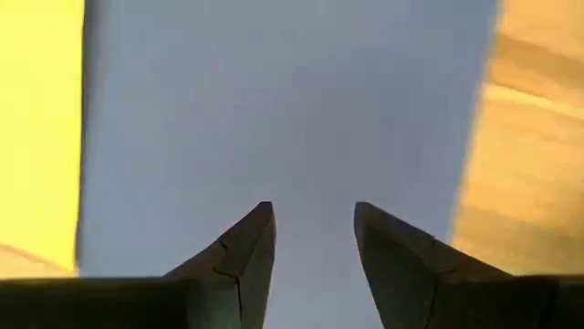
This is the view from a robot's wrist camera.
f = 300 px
The range from the camera to the point at x=208, y=136 is 16 cm.
From where the picture was taken, the point at x=478, y=20 is about 13 cm away.
Given the point at x=500, y=91 and the point at x=428, y=246, the farther one from the lens is the point at x=500, y=91.
In camera coordinates, the point at x=43, y=40 has a depth of 16 cm.
The distance between the camera and the point at x=432, y=84 comes out to 14 cm.
Along the camera's viewing axis, the point at x=485, y=31 is 13 cm out.
